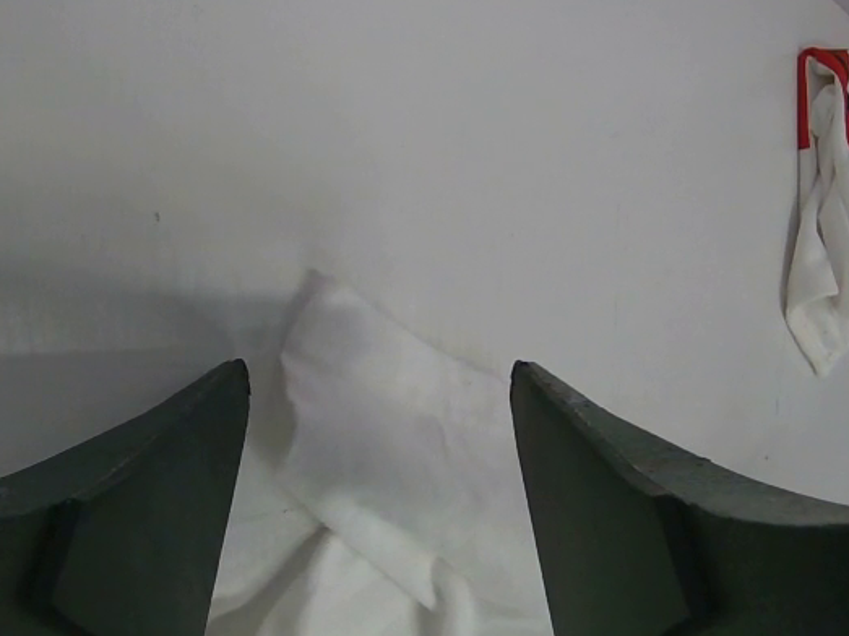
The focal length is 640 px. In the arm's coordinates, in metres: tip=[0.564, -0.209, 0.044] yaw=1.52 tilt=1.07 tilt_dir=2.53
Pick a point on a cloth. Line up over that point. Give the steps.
Cloth: pixel (843, 299)
Going straight down, the gripper lands at: (320, 364)
Offset right in the picture ≈ 0.396 m
Offset up in the picture ≈ 0.005 m
Picture right, in the arm's axes = (cos(yaw), sin(yaw)) = (cos(1.52), sin(1.52)) = (0.051, 0.999)
Picture up, in the arm's axes = (-sin(yaw), cos(yaw)) = (-0.999, 0.051)
Move = offset right * picture right + offset up * picture up = 0.396 * (0.051, 0.999) + 0.005 * (-0.999, 0.051) = (0.015, 0.396) m
Goal = tip + move = (0.564, -0.209) + (0.015, 0.396) = (0.579, 0.187) m
Distance to move = sqrt(0.015^2 + 0.396^2) = 0.396 m
Already lined up (within 0.02 m)? 0.396 >= 0.02, so no
